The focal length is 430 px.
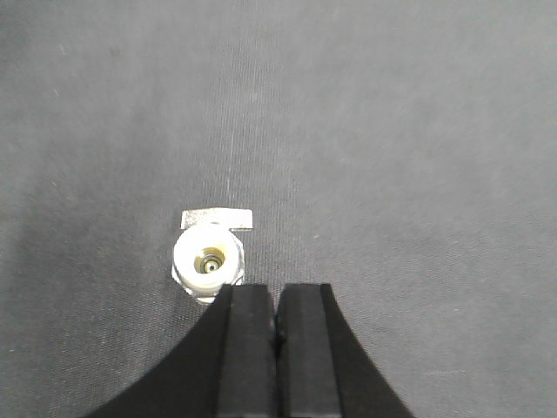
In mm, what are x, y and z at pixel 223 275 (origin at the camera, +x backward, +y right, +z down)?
(-246, -26, 49)

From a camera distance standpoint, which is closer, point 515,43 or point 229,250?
point 229,250

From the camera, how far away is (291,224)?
34.6 cm

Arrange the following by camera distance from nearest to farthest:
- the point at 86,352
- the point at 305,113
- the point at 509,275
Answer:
the point at 86,352 < the point at 509,275 < the point at 305,113

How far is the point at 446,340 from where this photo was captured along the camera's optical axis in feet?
1.04

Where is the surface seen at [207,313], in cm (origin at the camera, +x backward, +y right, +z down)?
(-9.4, -1.3, 2.7)

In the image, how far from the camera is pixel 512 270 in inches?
13.45

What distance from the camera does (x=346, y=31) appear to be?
0.43 m

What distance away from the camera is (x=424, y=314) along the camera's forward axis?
0.32 m

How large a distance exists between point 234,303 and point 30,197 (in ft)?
1.01

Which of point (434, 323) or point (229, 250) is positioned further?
point (434, 323)

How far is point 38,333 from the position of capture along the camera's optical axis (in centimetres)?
30.6

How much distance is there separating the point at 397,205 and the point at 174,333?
0.20 metres

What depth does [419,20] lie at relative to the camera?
441 mm

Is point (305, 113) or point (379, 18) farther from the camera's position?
point (379, 18)

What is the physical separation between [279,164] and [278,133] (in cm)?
3.0

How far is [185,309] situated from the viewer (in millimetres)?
315

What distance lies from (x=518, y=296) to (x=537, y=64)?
0.777ft

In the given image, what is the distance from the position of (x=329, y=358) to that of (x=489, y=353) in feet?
0.96

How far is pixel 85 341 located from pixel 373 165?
0.864 feet

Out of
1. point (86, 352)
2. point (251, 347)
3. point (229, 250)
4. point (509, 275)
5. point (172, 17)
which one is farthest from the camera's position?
point (172, 17)

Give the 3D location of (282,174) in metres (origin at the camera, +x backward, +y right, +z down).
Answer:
(-0.362, 0.012, -0.013)

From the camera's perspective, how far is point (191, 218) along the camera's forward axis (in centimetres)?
29.8
